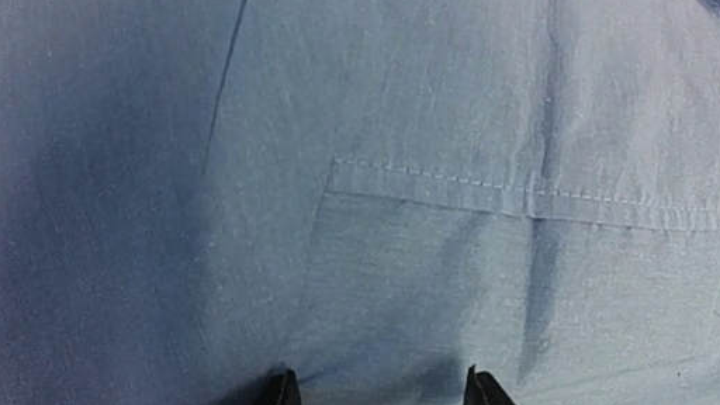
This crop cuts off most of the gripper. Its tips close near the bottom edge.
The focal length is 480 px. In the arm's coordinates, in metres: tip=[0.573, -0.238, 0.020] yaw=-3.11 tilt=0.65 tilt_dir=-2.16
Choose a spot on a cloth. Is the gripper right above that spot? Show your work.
Cloth: pixel (391, 127)
Going straight down, the gripper lands at: (371, 387)
Offset right in the image ≈ 0.007 m
Offset up in the image ≈ 0.059 m
Image right, in the arm's axes = (cos(yaw), sin(yaw)) = (cos(-3.11), sin(-3.11)) = (-1.000, -0.032)
Image up, in the arm's axes = (-sin(yaw), cos(yaw)) = (0.032, -1.000)
Move = offset right * image right + offset up * image up = 0.007 * (-1.000, -0.032) + 0.059 * (0.032, -1.000) = (-0.005, -0.059) m
Goal = tip + move = (0.573, -0.238) + (-0.005, -0.059) = (0.568, -0.297) m
Distance to move = sqrt((-0.005)^2 + (-0.059)^2) = 0.059 m
Lined up (within 0.02 m)? 0.059 >= 0.02, so no
